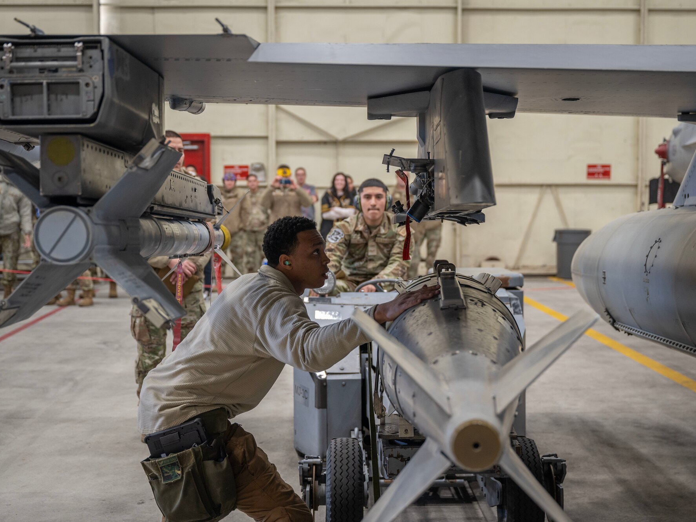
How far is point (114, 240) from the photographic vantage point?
219 centimetres

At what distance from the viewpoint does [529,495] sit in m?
1.67

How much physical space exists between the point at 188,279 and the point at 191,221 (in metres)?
1.92

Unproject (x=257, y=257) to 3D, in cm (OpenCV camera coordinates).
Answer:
(-165, -7, 1150)

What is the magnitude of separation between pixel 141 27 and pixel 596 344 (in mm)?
11477

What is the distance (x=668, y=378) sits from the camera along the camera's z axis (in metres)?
6.21

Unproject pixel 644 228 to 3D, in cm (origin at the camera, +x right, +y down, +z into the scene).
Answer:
(194, -21, 411)

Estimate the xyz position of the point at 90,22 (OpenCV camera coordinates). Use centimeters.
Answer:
(-555, -514, 1371)

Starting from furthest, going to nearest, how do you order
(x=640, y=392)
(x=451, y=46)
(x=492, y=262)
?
(x=492, y=262), (x=640, y=392), (x=451, y=46)

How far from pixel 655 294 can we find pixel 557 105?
4.13 feet

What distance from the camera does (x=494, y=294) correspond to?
2611 mm

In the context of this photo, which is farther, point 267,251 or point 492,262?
point 492,262

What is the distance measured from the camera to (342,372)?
372 centimetres

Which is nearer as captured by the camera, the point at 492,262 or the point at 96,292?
the point at 96,292

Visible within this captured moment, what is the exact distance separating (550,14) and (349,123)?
5027 mm

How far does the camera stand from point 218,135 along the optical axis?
46.8 ft

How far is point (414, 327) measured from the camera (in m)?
2.18

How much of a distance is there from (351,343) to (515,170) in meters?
12.9

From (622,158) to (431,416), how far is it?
46.9 ft

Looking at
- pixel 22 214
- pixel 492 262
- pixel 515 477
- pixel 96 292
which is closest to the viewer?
pixel 515 477

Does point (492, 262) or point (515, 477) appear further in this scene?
point (492, 262)

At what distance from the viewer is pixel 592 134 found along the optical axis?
14342mm

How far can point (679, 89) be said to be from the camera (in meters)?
3.00
